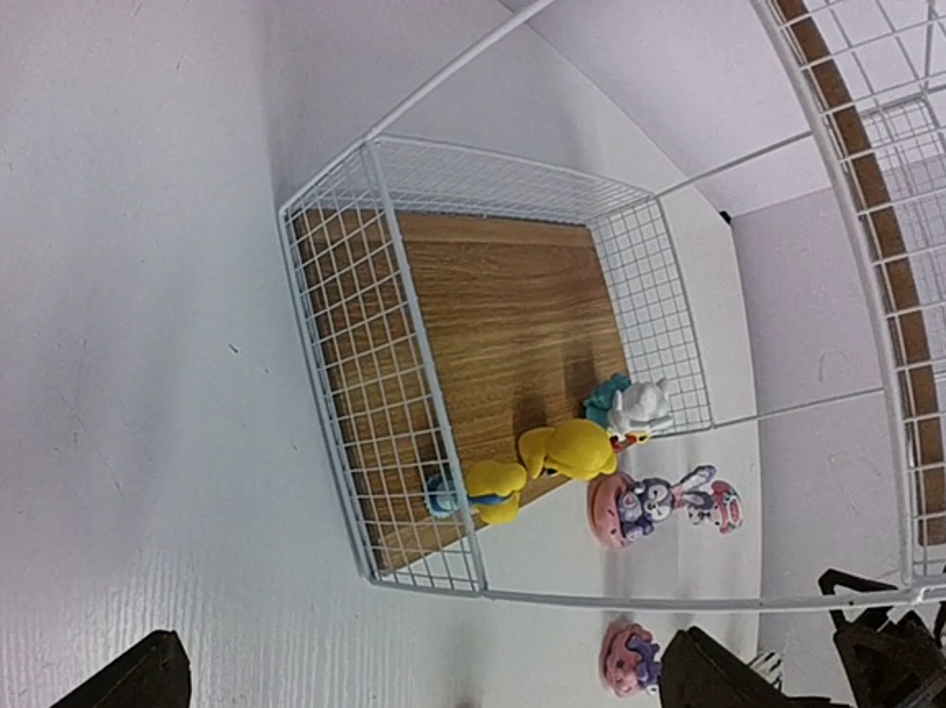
[INFO] measured fingertip distance to the yellow toy at x=576, y=449: 244 mm
